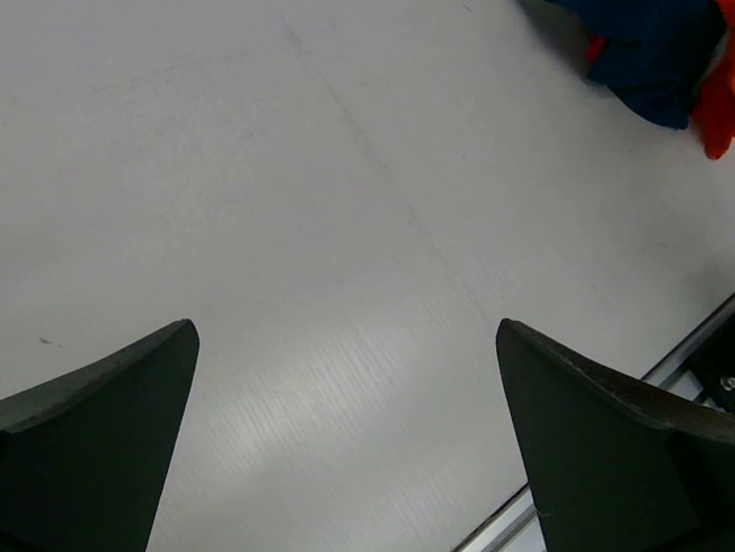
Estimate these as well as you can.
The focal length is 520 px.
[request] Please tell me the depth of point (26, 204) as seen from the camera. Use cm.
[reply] 36.2 cm
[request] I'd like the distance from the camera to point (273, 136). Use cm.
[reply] 44.2 cm
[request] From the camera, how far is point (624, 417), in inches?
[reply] 3.3 in
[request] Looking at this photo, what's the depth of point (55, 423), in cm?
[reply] 7.9 cm
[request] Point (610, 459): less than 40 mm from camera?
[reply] no
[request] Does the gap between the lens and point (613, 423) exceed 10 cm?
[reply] no
